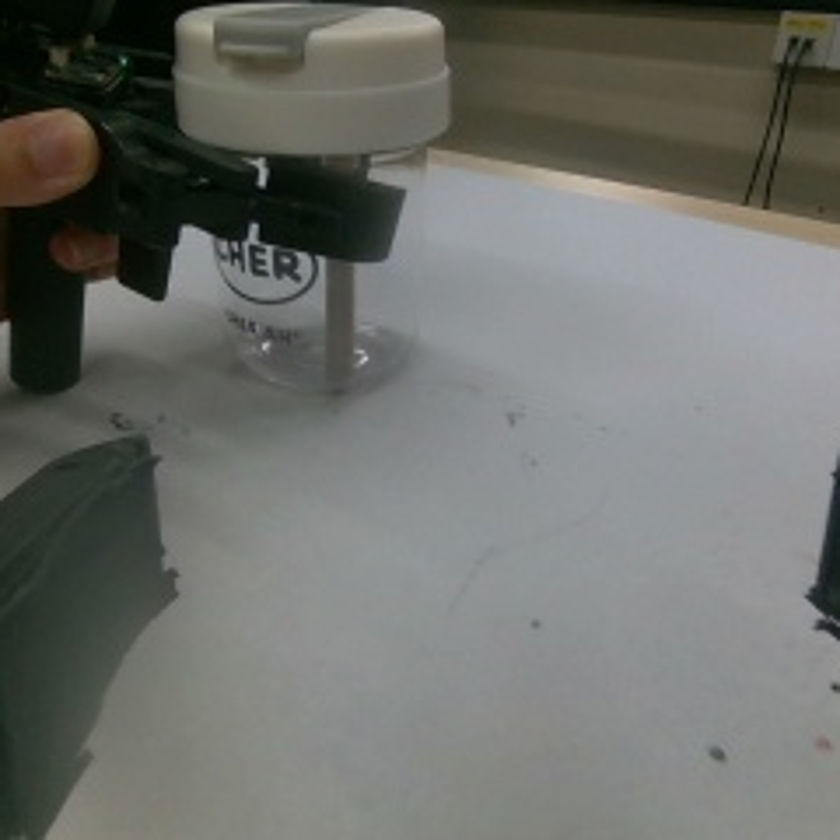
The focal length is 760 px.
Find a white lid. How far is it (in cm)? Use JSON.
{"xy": [306, 78], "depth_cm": 20.5}
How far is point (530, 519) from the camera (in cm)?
21.1
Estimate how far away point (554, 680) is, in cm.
16.6
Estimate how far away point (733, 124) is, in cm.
137.8
